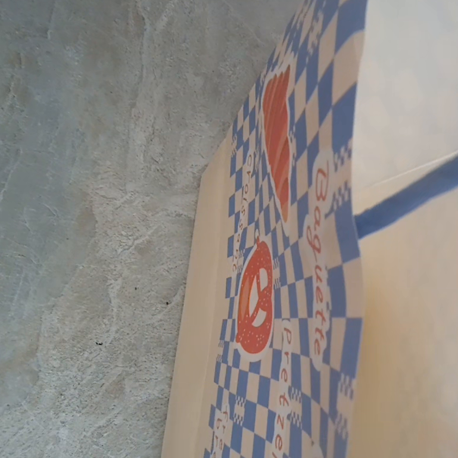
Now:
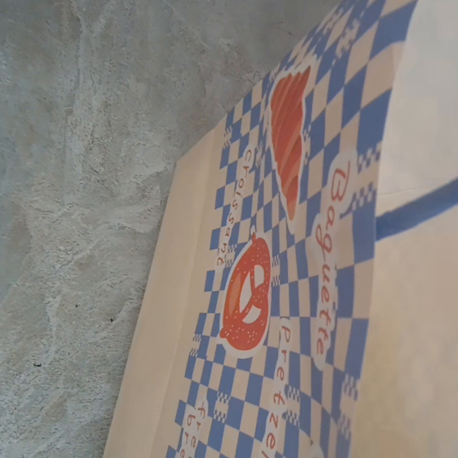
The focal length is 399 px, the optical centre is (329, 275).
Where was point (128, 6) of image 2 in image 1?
[187, 5]
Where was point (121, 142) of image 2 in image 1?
[179, 133]
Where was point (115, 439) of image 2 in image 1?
[169, 417]
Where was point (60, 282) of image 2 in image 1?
[121, 265]
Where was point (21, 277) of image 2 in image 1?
[86, 260]
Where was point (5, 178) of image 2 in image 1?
[75, 166]
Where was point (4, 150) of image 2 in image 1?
[74, 141]
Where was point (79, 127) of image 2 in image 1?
[141, 119]
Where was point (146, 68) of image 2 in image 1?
[203, 63]
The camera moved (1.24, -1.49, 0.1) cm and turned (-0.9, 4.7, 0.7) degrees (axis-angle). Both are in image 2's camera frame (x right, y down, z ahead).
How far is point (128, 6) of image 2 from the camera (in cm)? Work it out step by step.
Match in image 1: (187, 5)
Lens distortion: small, but non-square pixels can throw off triangulation
Depth ≈ 32.3 cm
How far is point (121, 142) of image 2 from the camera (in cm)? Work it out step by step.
Match in image 1: (179, 133)
Lens distortion: small, but non-square pixels can throw off triangulation
Depth ≈ 32.2 cm
